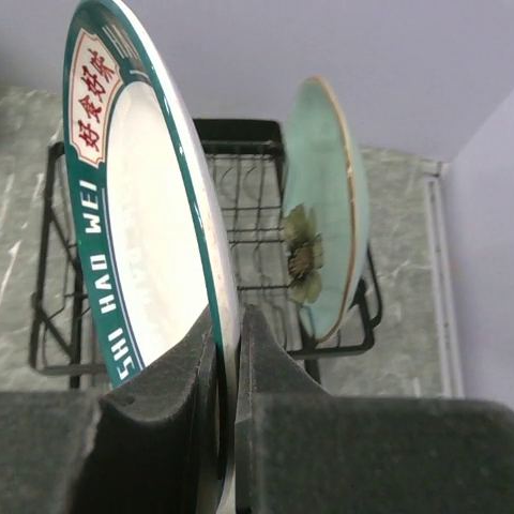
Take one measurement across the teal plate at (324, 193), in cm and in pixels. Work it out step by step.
Physical size ≈ 18.0 cm
Edges: (326, 81), (326, 338)
Size in the image = 338 − 81 = 257 px
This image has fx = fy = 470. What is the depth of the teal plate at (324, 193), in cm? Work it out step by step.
Distance from the camera = focal length × physical size ÷ size in the image = 470 × 18.0 ÷ 257 = 32.9 cm
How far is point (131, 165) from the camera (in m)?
0.223
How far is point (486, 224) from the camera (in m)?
0.678
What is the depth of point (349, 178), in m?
0.273
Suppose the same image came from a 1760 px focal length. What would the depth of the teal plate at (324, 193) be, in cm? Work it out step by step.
Distance from the camera = focal length × physical size ÷ size in the image = 1760 × 18.0 ÷ 257 = 123.3 cm
